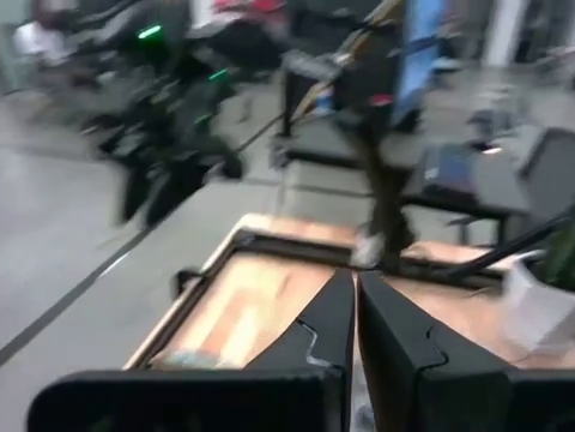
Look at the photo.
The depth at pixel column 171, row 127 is 0.4 meters.
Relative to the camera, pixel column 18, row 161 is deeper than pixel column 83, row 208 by 0.5 meters.
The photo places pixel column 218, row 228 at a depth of 2.4 meters.
